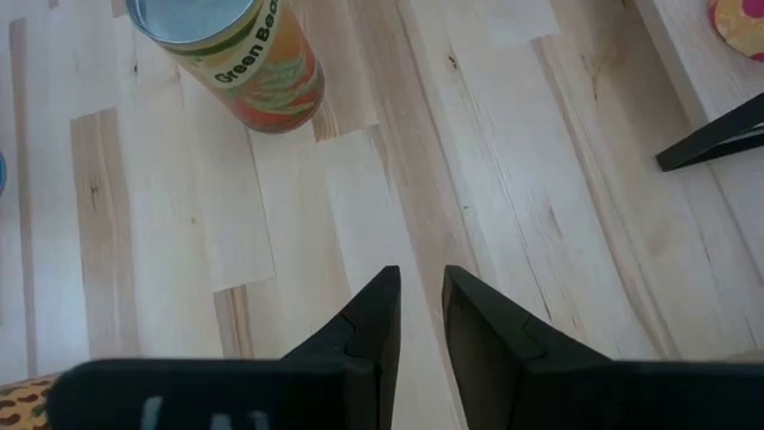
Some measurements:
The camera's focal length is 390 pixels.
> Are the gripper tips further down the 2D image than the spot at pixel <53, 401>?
No.
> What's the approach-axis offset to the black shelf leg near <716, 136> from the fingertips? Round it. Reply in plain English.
The forward distance from the fingertips along the gripper's pointing direction to the black shelf leg near <716, 136> is 9 centimetres.
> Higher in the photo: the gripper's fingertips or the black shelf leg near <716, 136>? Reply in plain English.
The black shelf leg near <716, 136> is higher in the photo.
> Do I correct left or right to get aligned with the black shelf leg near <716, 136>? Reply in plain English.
To line up with the black shelf leg near <716, 136>, the gripper must shift right.
